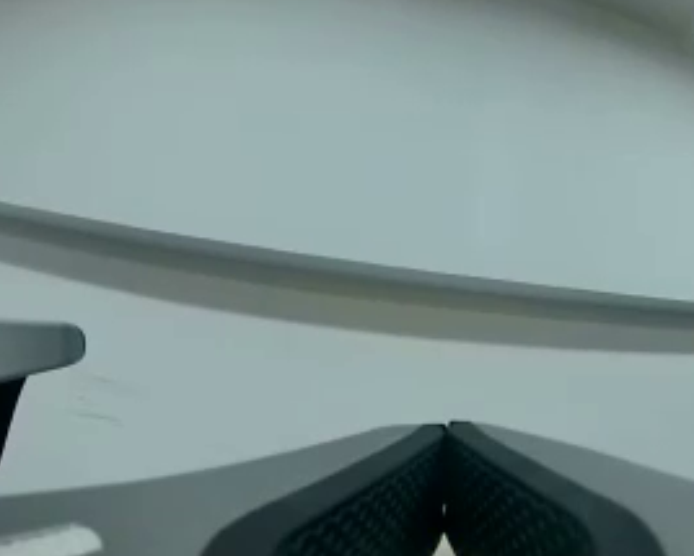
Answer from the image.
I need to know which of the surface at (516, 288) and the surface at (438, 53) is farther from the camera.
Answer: The surface at (438, 53)
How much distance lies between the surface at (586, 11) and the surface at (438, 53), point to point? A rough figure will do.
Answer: 0.97 m
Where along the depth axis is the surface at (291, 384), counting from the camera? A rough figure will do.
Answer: 1.10 m
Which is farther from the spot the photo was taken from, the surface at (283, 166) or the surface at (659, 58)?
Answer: The surface at (659, 58)
